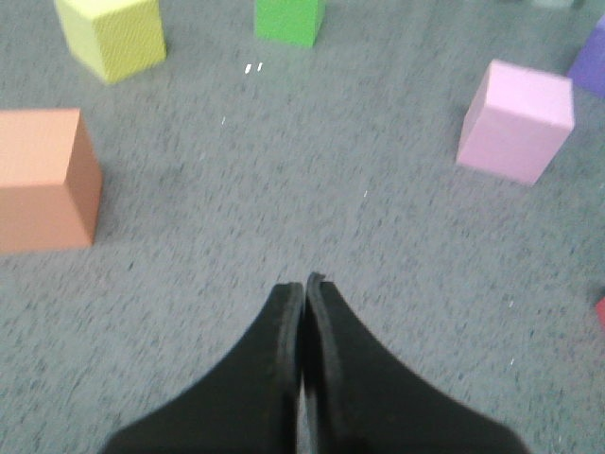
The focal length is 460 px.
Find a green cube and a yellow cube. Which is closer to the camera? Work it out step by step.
Green cube: at (288, 21), depth ≈ 45.2 cm
Yellow cube: at (114, 35), depth ≈ 38.1 cm
Depths: 38.1 < 45.2
Answer: yellow cube
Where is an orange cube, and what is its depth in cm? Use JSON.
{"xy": [51, 180], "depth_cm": 25.4}
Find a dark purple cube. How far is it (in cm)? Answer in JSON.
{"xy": [587, 73], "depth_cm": 45.4}
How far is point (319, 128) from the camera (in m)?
0.394
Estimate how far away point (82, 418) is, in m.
0.236
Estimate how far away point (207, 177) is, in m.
0.347
